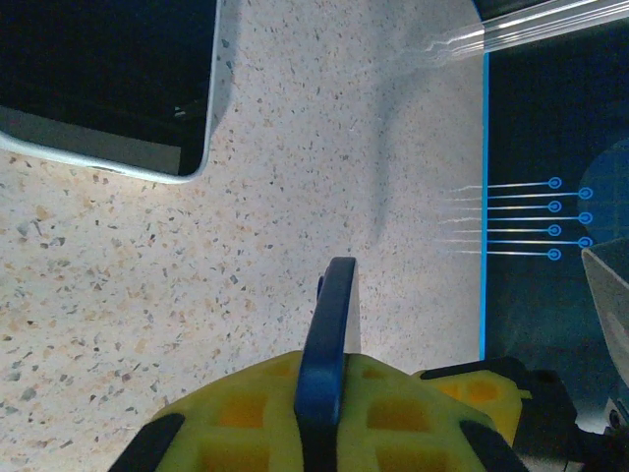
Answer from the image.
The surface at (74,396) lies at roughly 12 cm from the camera.
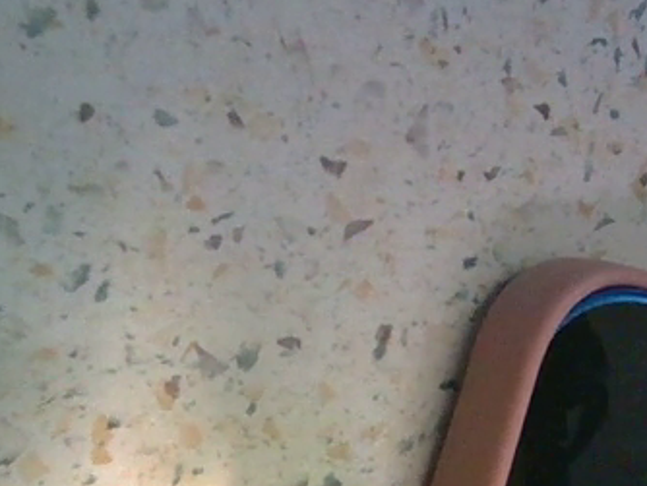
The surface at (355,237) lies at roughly 8 cm from the camera.
